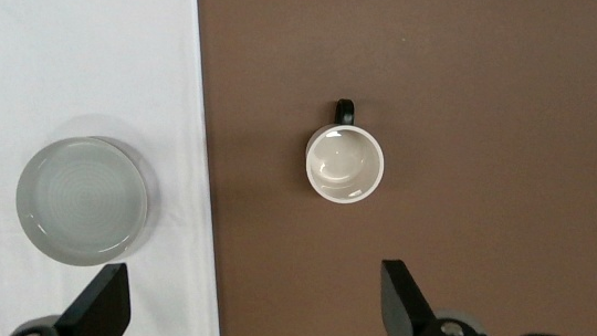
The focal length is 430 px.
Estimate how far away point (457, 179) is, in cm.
59.9
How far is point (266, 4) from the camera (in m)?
0.588
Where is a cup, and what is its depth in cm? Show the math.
Location: (343, 155)
Opposite edges: (307, 176), (371, 137)
Size in the image = sqrt((371 - 307)**2 + (176 - 137)**2) = 75 px
True size ~ 10.5 cm
Depth = focal length * true size / size in the image = 430 * 10.5 / 75 = 60.2 cm
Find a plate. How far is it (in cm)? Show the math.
Location: (80, 195)
Opposite edges: (17, 201), (146, 201)
Size in the image = 146 - 17 = 129 px
True size ~ 18.1 cm
Depth = focal length * true size / size in the image = 430 * 18.1 / 129 = 60.3 cm
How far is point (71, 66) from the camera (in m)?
0.595
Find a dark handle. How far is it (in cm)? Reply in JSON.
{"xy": [345, 106], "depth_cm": 56.7}
